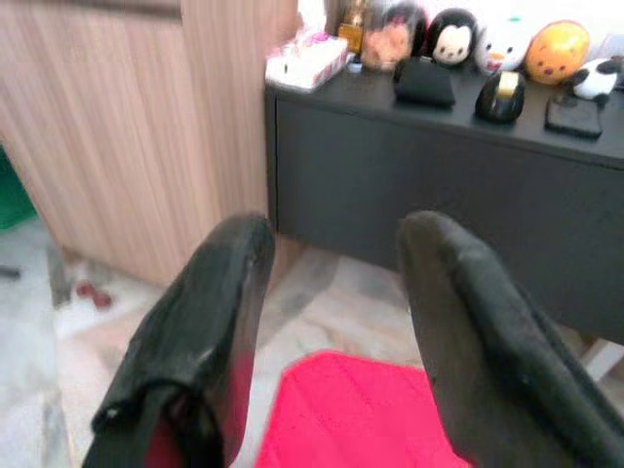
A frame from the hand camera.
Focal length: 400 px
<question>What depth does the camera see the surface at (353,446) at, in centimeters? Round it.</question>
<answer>Roughly 35 cm from the viewpoint.</answer>
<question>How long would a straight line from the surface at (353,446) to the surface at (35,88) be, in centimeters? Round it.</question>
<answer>Around 81 cm.</answer>
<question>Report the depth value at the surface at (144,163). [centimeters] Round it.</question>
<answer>72 cm.</answer>
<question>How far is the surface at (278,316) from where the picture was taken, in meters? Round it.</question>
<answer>Estimated at 1.02 m.</answer>
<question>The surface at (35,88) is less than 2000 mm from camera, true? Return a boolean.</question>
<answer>true</answer>
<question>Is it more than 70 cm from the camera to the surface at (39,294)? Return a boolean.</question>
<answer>true</answer>
